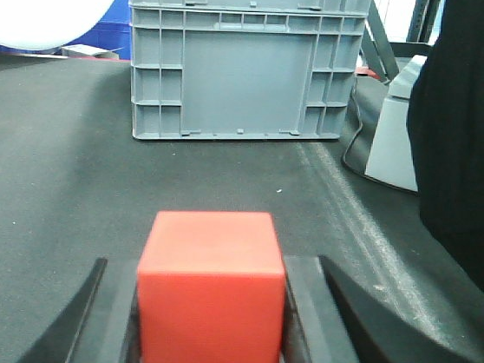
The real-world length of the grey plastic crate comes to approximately 38 cm.
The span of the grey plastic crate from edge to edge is 22 cm.
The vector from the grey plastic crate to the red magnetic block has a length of 68 cm.
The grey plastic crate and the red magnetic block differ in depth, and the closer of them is the red magnetic block.
